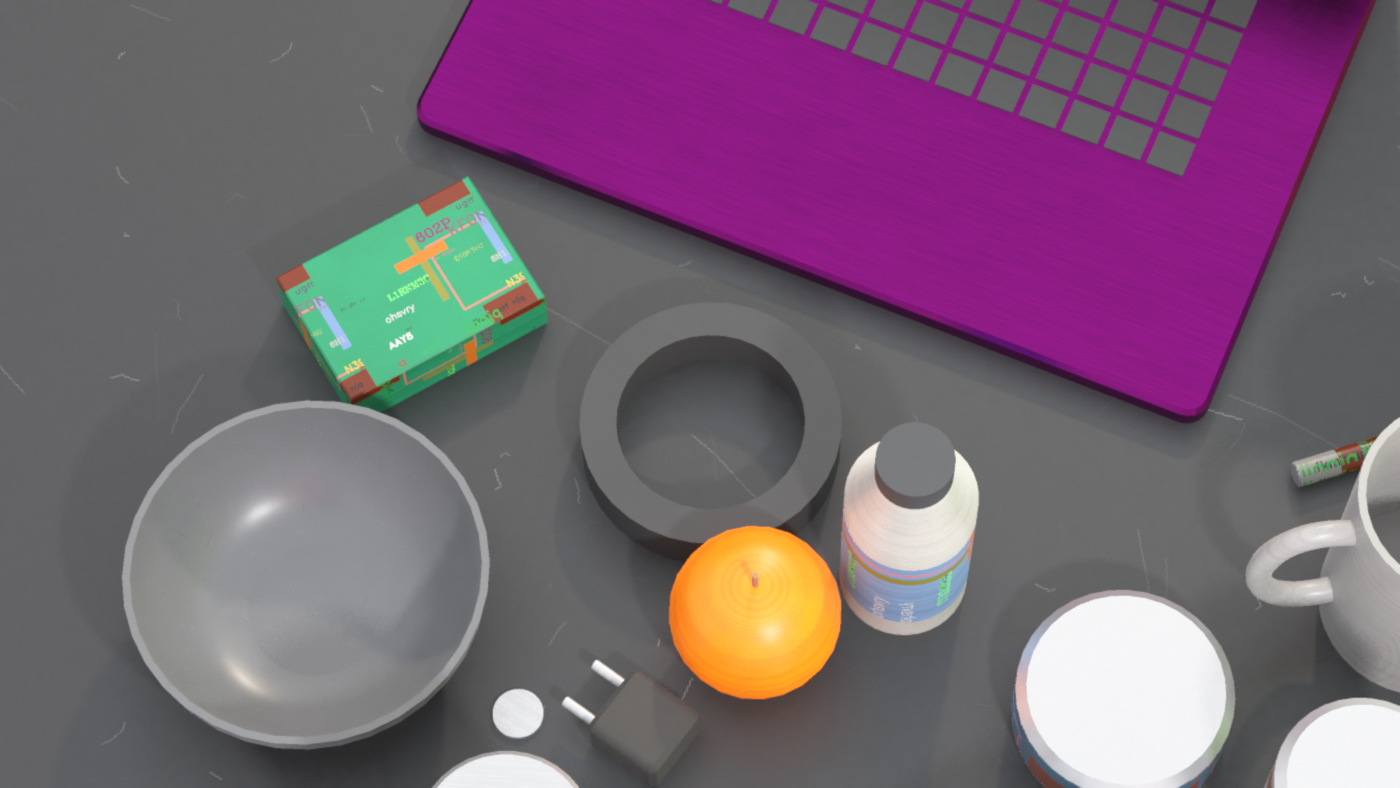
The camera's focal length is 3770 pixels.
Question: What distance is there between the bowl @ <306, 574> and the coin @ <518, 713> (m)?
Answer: 0.10 meters

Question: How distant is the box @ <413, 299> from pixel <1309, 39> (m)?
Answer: 0.40 meters

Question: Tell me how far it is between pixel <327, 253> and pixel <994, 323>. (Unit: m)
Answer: 0.27 meters

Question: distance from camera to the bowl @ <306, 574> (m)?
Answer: 1.51 meters

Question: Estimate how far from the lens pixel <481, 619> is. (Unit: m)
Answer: 1.51 meters

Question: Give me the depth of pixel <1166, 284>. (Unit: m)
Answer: 1.55 meters

